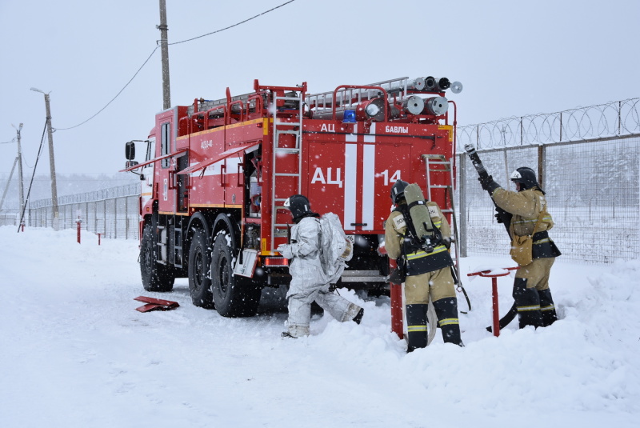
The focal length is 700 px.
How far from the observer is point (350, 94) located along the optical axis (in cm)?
951

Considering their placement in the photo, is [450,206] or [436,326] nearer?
[436,326]

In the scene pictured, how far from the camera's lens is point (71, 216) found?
43.1 metres

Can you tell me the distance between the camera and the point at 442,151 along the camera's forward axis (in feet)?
30.3

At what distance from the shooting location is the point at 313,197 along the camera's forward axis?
346 inches

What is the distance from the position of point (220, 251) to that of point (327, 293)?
2242 mm

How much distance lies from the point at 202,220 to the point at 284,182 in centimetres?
238

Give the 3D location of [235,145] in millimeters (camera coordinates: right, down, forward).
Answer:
(-1127, -919, 9320)

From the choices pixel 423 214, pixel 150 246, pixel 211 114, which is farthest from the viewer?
pixel 150 246

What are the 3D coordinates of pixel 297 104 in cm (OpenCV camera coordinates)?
(-29, -141, 895)

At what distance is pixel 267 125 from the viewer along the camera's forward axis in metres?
8.50

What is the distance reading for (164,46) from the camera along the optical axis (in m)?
19.2

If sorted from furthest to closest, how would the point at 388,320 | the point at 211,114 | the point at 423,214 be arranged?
1. the point at 211,114
2. the point at 388,320
3. the point at 423,214

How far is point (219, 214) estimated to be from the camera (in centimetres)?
977

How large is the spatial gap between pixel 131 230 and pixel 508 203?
30.6 m

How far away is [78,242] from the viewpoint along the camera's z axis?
87.9 ft

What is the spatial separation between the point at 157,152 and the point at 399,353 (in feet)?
25.2

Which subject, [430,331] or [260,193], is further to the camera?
[260,193]

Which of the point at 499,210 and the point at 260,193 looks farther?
the point at 260,193

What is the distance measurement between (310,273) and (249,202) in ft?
5.19

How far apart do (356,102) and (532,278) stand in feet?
13.0

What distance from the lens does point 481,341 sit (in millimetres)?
5855

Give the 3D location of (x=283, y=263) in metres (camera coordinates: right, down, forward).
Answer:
(-0.44, 0.60, 8.50)
